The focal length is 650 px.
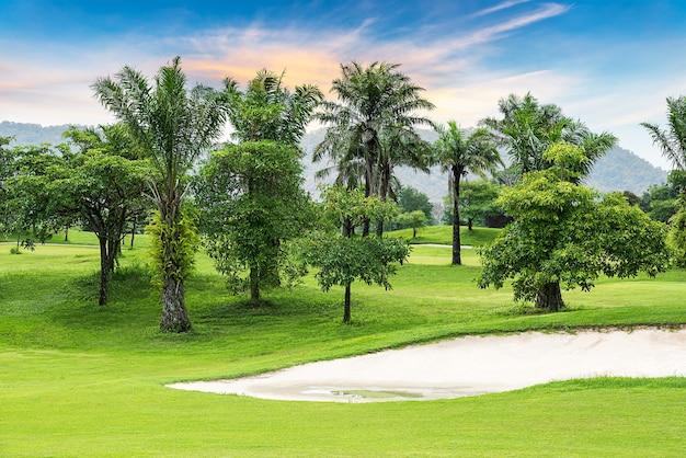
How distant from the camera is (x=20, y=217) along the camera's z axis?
119 feet

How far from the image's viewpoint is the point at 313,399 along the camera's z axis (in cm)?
1630

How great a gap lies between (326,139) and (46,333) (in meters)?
25.7

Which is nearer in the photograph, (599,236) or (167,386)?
(167,386)

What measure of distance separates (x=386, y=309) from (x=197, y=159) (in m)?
12.9

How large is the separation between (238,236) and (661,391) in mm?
24350

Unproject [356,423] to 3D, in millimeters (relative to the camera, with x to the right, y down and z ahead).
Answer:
(244, 3467, 11562)

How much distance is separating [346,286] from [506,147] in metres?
18.4

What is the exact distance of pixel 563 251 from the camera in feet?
88.9

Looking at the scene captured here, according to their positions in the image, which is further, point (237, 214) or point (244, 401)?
point (237, 214)

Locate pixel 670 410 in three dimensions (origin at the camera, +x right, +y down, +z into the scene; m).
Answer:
(5.67, 3.15, 11.25)

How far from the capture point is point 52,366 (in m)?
23.1

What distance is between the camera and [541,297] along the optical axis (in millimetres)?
30516

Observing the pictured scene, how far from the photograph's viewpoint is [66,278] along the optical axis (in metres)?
44.3

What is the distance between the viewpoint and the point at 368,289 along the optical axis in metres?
43.7

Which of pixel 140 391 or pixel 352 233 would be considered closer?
pixel 140 391

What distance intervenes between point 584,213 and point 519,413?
18694mm

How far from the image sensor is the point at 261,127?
125 feet

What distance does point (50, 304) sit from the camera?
38906mm

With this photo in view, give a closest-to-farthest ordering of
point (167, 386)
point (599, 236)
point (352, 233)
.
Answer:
point (167, 386) → point (599, 236) → point (352, 233)

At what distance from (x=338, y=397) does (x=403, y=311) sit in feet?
58.1

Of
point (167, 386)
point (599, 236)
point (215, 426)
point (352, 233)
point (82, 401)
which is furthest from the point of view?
point (352, 233)

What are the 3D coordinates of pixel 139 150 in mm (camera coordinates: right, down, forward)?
(-9954, -3837, 31766)
